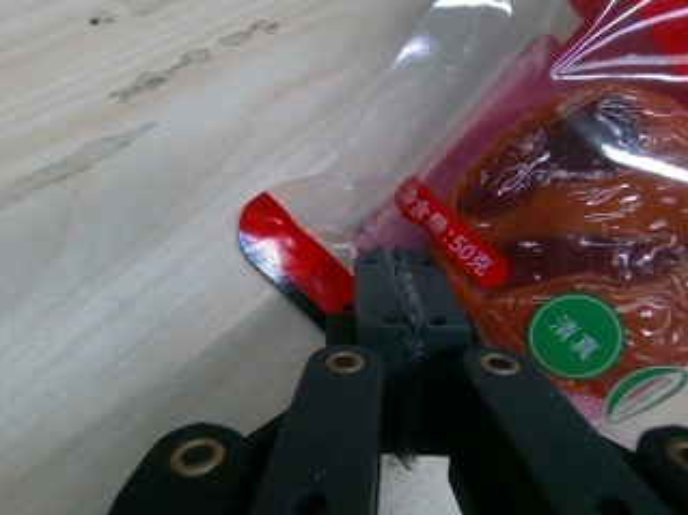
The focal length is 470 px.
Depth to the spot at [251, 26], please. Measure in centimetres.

Roughly 13.7 centimetres from the viewpoint.

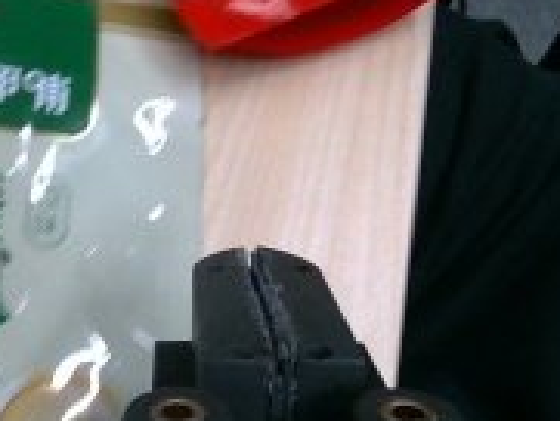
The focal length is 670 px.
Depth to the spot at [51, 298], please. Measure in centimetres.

Roughly 13.4 centimetres from the viewpoint.

